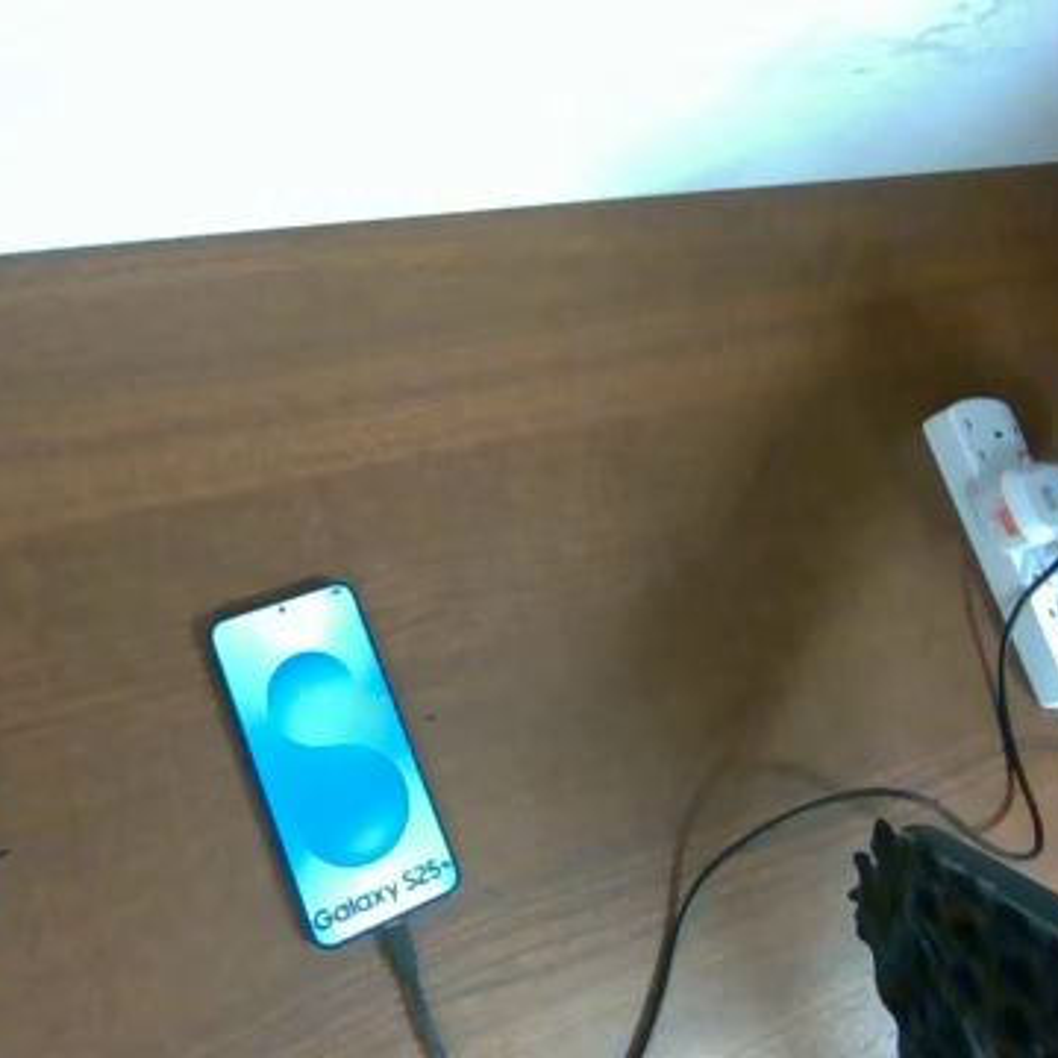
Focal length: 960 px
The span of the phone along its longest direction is sixteen centimetres.
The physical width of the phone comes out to seven centimetres.
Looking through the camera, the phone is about forty-four centimetres away.
